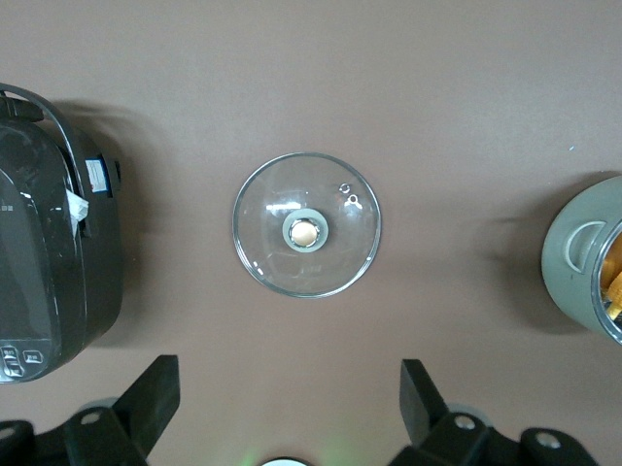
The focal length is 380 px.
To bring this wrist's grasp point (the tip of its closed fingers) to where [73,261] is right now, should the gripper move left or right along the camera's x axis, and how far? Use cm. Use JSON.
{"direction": "left", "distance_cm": 29.4}

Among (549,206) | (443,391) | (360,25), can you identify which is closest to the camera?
(360,25)

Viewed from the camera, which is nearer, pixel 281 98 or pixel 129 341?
pixel 281 98

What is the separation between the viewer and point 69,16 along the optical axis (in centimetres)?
56.3

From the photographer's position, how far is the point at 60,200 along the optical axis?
454 millimetres

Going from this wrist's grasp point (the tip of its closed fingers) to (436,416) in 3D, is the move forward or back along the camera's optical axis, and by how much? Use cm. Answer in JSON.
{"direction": "back", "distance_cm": 5.0}

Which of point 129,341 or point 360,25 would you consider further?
point 129,341

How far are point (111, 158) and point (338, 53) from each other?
0.395 meters

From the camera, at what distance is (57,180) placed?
1.490 ft

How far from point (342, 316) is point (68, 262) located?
410 millimetres

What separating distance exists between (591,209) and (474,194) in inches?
6.07

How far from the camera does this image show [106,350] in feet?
2.206

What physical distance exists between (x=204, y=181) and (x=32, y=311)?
0.289m

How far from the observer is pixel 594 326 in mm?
519

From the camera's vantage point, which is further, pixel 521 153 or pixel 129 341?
pixel 129 341

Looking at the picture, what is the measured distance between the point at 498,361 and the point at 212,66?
0.678 meters

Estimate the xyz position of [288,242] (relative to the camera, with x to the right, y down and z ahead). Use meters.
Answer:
(-0.040, 0.008, 0.577)

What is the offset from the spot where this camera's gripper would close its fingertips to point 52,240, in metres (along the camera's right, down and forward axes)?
(-0.303, -0.059, 0.283)

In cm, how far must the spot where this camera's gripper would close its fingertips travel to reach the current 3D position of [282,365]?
53.0

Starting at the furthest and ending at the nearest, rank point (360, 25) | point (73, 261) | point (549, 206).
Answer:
point (549, 206) > point (360, 25) > point (73, 261)

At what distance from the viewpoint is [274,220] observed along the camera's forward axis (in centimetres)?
61.4

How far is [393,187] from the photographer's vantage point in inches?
23.58

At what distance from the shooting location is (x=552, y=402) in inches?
26.04

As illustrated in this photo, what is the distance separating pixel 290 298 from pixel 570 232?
1.386ft

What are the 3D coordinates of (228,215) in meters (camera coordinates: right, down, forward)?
(-0.139, -0.036, 0.617)

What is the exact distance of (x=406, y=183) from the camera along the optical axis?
596 mm

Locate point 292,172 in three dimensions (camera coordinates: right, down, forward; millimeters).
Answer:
(-35, -103, 598)
